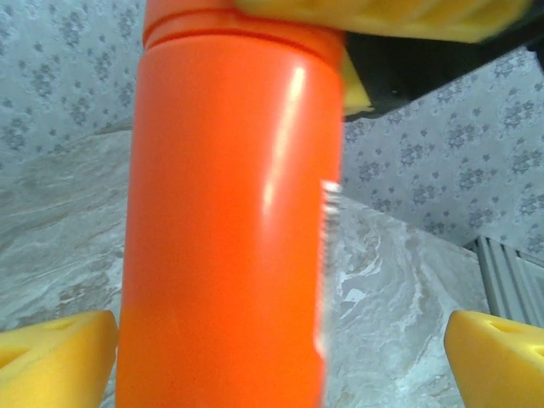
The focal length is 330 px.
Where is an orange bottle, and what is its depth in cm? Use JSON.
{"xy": [236, 144], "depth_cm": 6.6}
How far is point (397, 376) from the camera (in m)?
0.370
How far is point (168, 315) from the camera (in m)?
0.065
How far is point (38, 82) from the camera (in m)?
0.471
